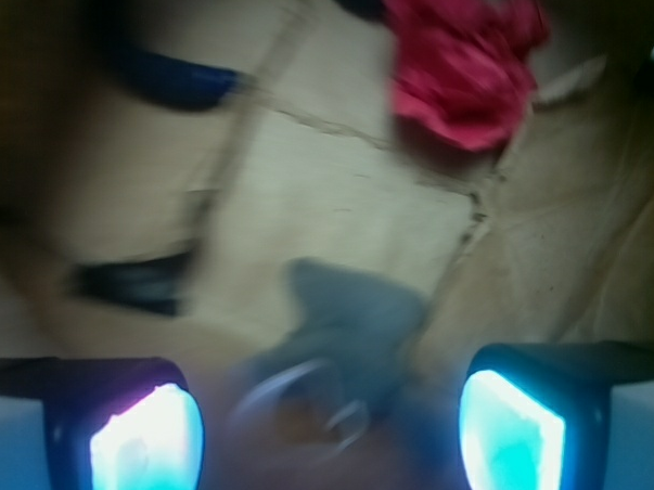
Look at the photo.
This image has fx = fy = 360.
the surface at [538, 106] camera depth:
5.2 inches.
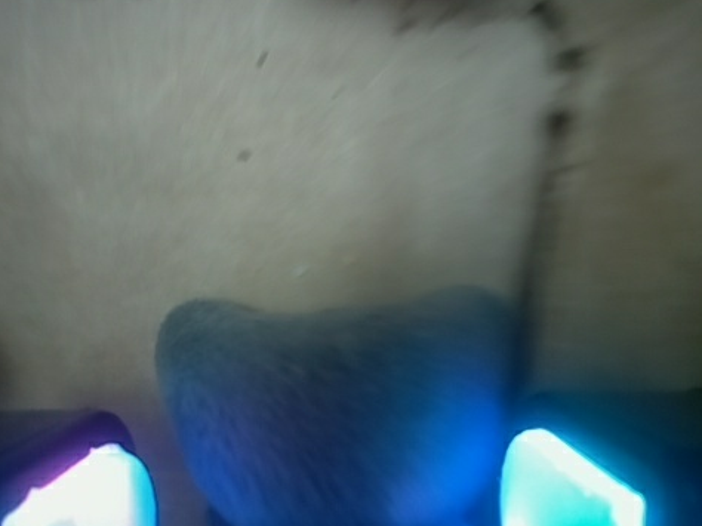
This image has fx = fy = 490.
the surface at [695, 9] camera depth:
3.1 inches.
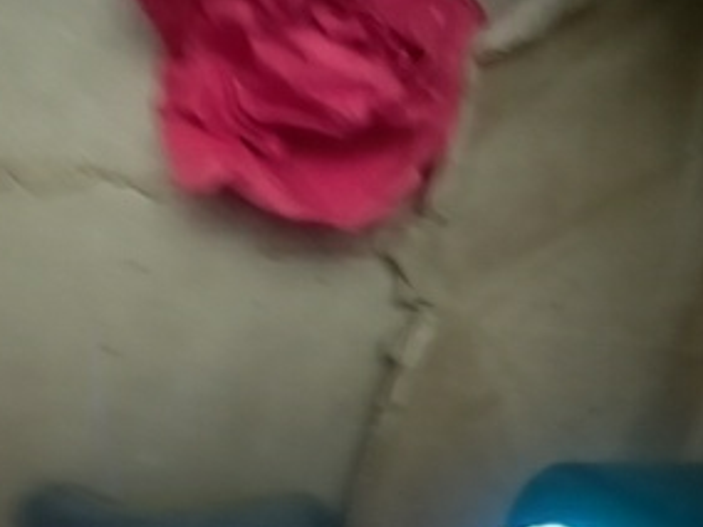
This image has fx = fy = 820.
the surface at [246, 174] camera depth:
4.6 inches.
